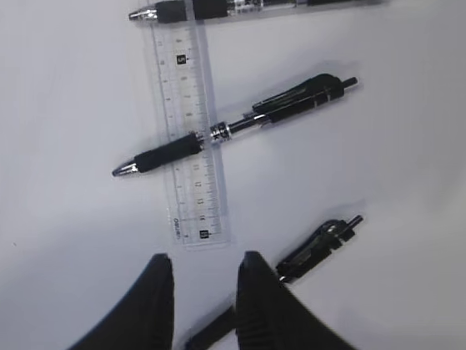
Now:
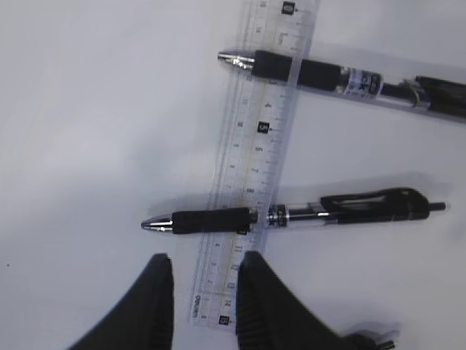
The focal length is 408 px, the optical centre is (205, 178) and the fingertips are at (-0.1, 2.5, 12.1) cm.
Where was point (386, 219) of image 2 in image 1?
[310, 107]
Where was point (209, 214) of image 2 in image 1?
[164, 148]
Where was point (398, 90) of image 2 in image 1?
out of view
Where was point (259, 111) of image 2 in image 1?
[174, 47]
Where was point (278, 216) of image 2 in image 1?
[220, 130]
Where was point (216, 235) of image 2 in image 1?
[174, 162]
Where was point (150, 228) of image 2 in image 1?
[120, 173]
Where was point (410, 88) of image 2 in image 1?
out of view
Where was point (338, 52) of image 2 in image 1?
out of view
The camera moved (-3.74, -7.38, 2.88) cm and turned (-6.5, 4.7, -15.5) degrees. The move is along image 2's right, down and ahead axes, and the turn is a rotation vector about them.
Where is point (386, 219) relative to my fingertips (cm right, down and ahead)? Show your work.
Match in image 1: (310, 107)
Lens distortion: small
Without the rotation = (310, 107) rotated by (6.5, -4.7, 15.5) degrees = (299, 87)
Shift in y = 87 - 219 = -132 px
Pixels from centre = 87 - 178 = -91 px
Depth = (focal length * move down - pixels from centre * move ahead) / shift = (408 * (-7.38) - (-91) * 2.88) / (-132) = (-3011.04 - (-262.08)) / (-132) = -2748.96 / (-132) = 20.8 cm
Right of the camera = (x - centre x) * depth / focal length = (386 - 205) * 20.8 / 408 = 9.2 cm
Down from the camera = (y - centre y) * depth / focal length = (219 - 178) * 20.8 / 408 = 2.1 cm
Offset = (right, down, depth) - fingertips = (9.2, 2.1, 20.8) - (-0.1, 2.5, 12.1) = (9.3, -0.4, 8.7) cm
Would the fingertips close on that exact spot? no
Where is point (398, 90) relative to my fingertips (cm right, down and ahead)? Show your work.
Match in image 1: out of view, so can't triangulate
Estimated depth ≈ 18.4 cm
Right of the camera = (x - centre x) * depth / focal length = (398 - 205) * 18.4 / 408 = 8.7 cm
Down from the camera = (y - centre y) * depth / focal length = (90 - 178) * 18.4 / 408 = -4.0 cm
Offset = (right, down, depth) - fingertips = (8.7, -4.0, 18.4) - (-0.1, 2.5, 12.1) = (8.8, -6.5, 6.3) cm
Would the fingertips close on that exact spot? no
